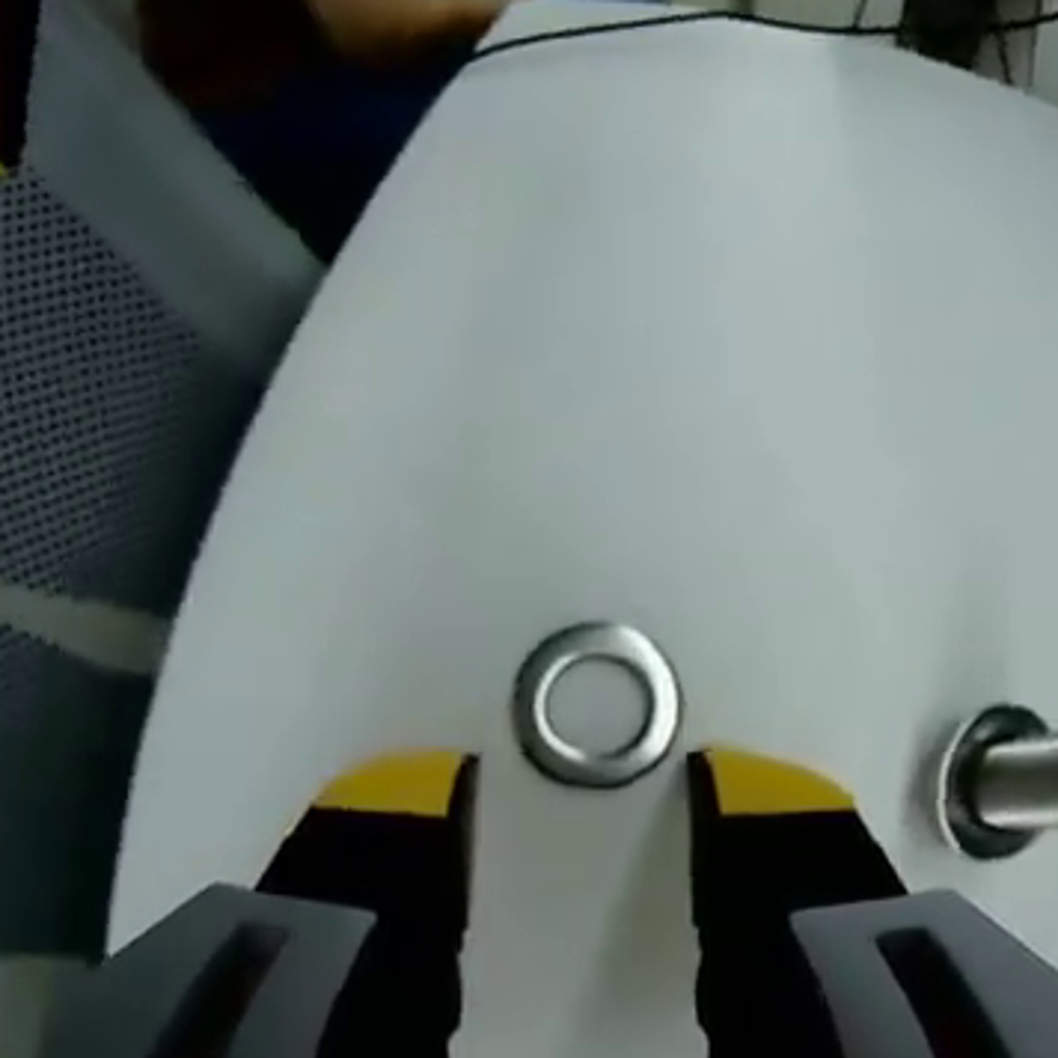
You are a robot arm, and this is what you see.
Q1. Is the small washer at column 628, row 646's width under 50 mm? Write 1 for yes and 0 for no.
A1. 1

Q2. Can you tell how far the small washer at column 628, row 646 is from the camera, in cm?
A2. 13.1 cm

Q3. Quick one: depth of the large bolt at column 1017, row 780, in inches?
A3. 3.4 in

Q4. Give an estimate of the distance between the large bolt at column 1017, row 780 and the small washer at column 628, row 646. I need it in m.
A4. 0.087 m

